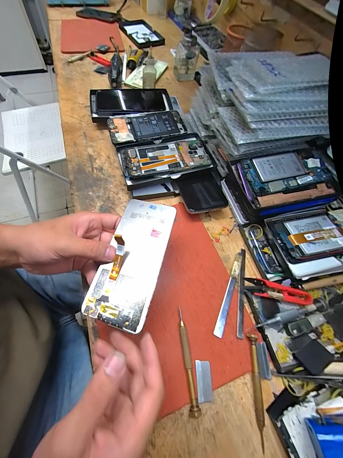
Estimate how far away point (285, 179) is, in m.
0.331
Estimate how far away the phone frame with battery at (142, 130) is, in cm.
42.3
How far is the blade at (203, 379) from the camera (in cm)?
24.1
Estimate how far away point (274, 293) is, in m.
0.279
